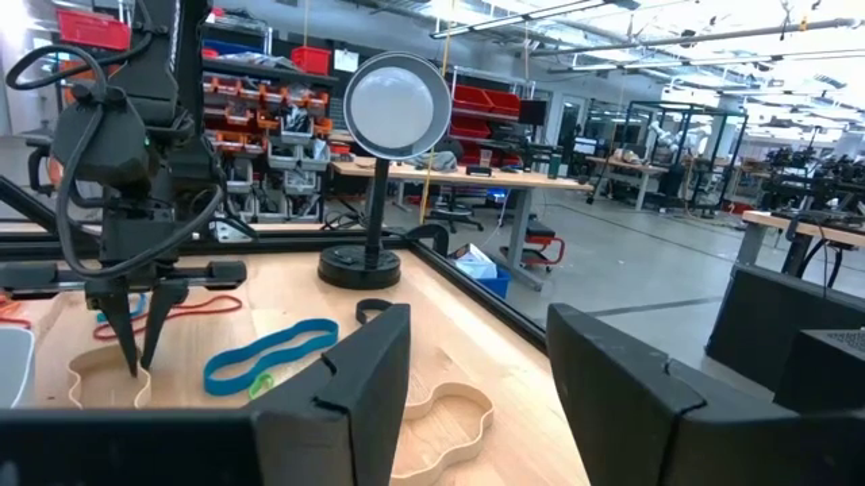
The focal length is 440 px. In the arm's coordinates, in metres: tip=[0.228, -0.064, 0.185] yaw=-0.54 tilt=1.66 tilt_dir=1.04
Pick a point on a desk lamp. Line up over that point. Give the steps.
Desk lamp: pixel (398, 96)
Where the gripper would land: below the image
Offset right in the image ≈ -0.060 m
Offset up in the image ≈ 0.422 m
Image right, in the arm's axes = (cos(yaw), sin(yaw)) = (cos(-0.54), sin(-0.54)) = (0.858, -0.514)
Image up, in the arm's axes = (-sin(yaw), cos(yaw)) = (0.514, 0.858)
Move = offset right × image right + offset up × image up = -0.060 × (0.858, -0.514) + 0.422 × (0.514, 0.858) = (0.165, 0.393) m
New position = tip + move = (0.228, -0.064) + (0.165, 0.393) = (0.393, 0.329) m
Length of the move = √(0.165² + 0.393²) = 0.426 m
Lined up before the move (within 0.02 m)? 0.426 ≥ 0.02, so no
